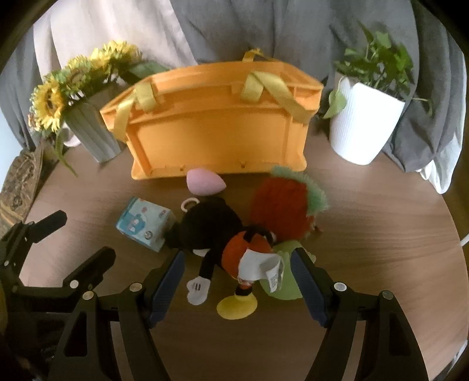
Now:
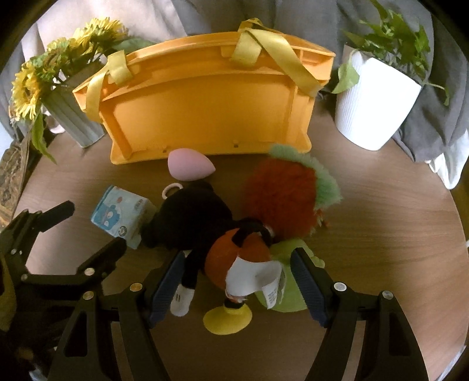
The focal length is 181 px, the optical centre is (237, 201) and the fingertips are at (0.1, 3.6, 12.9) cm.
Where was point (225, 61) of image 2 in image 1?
[235, 97]
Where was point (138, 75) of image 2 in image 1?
[163, 105]
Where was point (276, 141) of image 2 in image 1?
[276, 162]
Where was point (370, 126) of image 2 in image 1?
[360, 143]
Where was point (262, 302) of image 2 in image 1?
[265, 289]
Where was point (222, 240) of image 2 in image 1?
[235, 239]
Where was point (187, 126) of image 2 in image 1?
[202, 149]
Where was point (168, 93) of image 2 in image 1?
[186, 120]
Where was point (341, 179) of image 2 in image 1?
[335, 191]
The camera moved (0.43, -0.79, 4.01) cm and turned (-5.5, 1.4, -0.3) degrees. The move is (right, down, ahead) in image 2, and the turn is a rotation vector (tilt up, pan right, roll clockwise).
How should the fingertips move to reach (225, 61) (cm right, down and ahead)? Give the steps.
Same point in image 1: (235, 97)
Lens distortion: too large to triangulate
Depth ≈ 12.2 cm
Right of the camera ≈ -1.0 cm
Down from the camera ≈ -12.1 cm
Offset = (right, down, depth) − fingertips = (-1.0, -12.1, 12.2) − (0.1, 3.6, 12.9) = (-1.1, -15.7, -0.7) cm
Between the fingers? no
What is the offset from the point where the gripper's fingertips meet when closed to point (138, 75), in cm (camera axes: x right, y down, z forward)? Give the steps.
Same point in image 1: (163, 105)
Lens distortion: too large to triangulate
Depth ≈ 12.1 cm
Right of the camera ≈ -9.4 cm
Down from the camera ≈ -12.0 cm
Offset = (right, down, depth) − fingertips = (-9.4, -12.0, 12.1) − (0.1, 3.6, 12.9) = (-9.5, -15.6, -0.8) cm
Between the fingers? no
